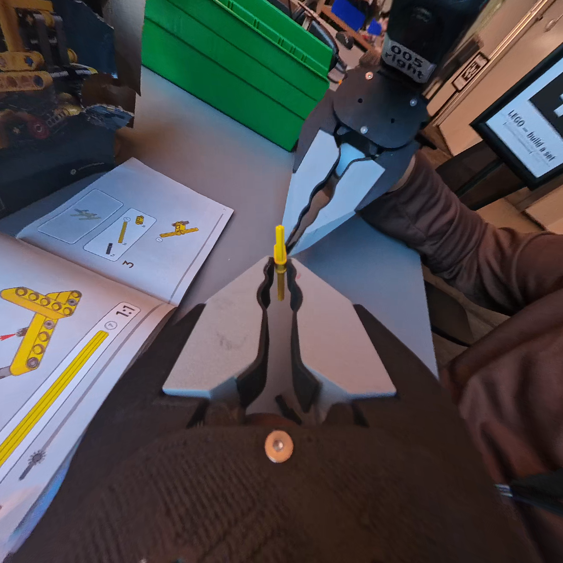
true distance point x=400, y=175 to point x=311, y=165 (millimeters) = 72
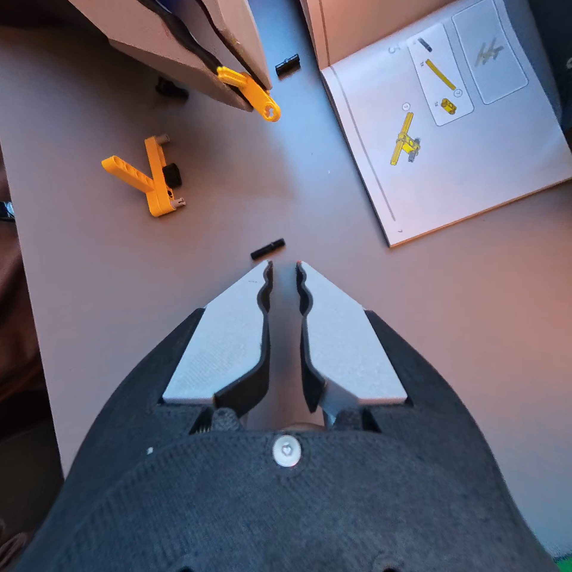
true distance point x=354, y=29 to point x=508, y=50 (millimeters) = 86
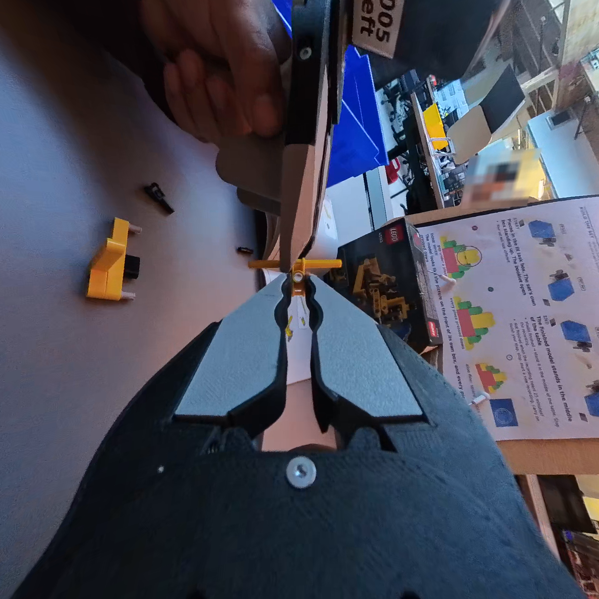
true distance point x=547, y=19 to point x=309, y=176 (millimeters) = 7559
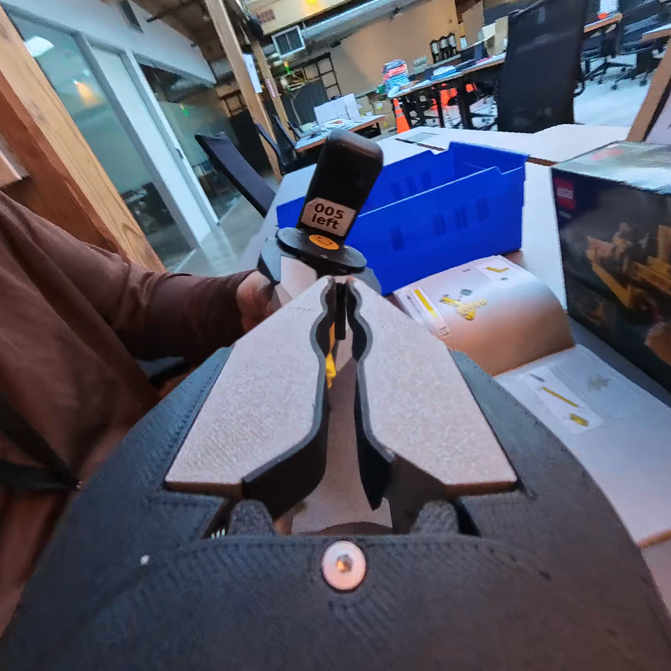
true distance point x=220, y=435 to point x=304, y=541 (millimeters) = 29
